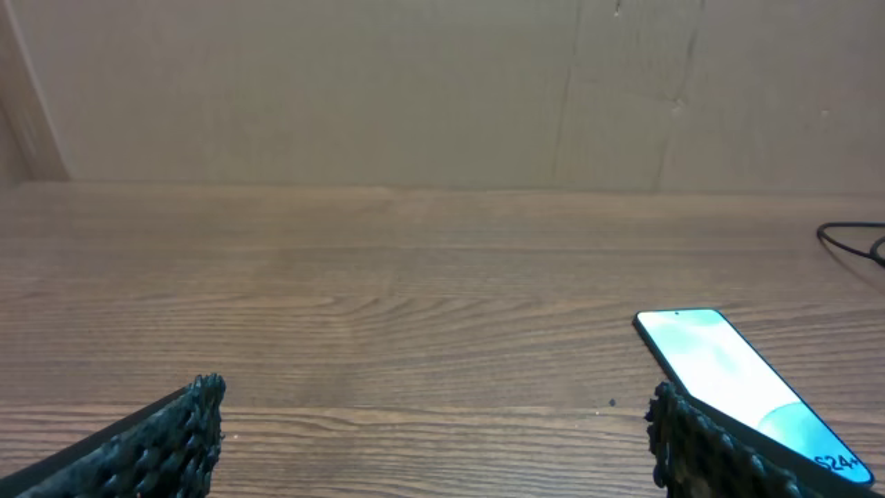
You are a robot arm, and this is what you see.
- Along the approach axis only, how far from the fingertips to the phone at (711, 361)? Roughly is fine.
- ~0.19 m.
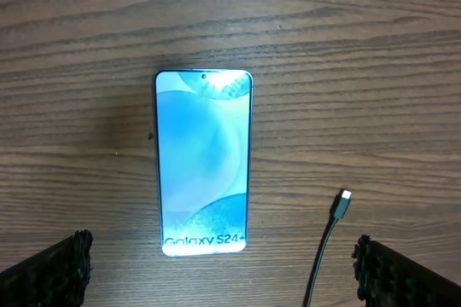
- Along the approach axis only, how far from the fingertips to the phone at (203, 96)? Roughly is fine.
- ~0.14 m.
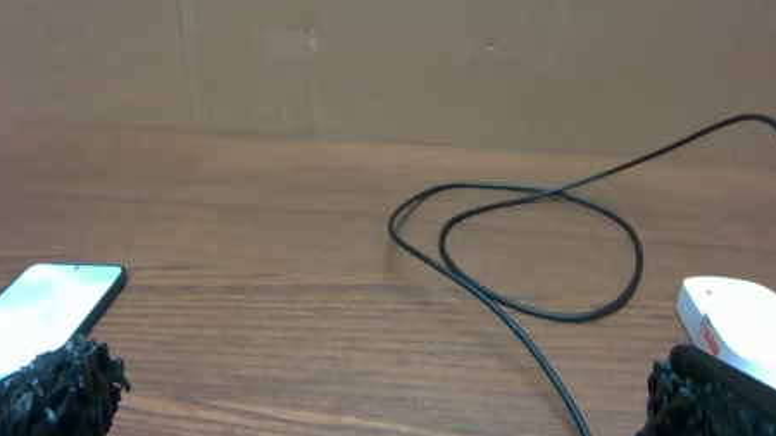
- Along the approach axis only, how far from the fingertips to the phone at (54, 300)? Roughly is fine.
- ~0.23 m.
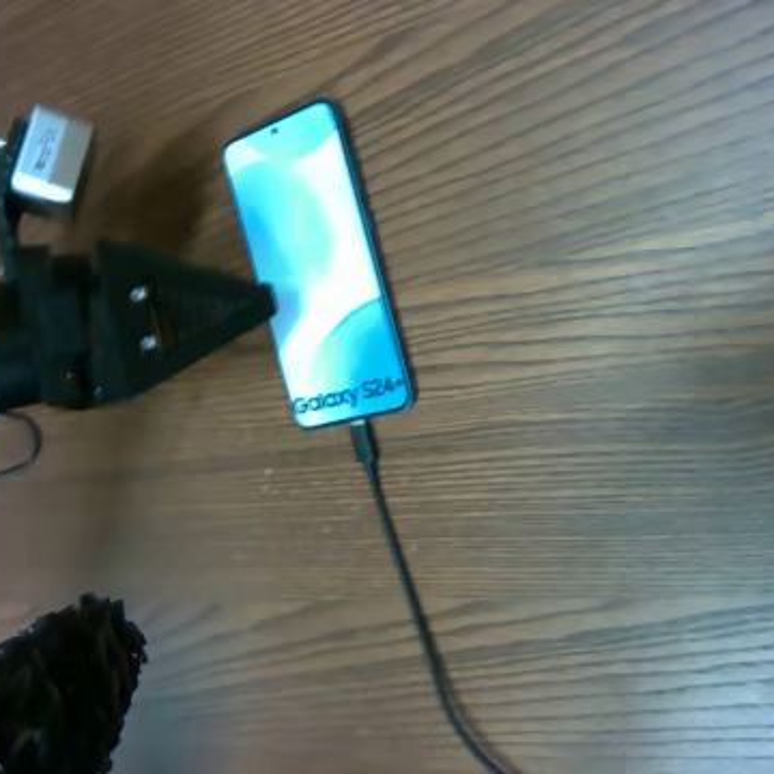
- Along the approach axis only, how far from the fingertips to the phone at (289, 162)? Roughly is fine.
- ~0.29 m.
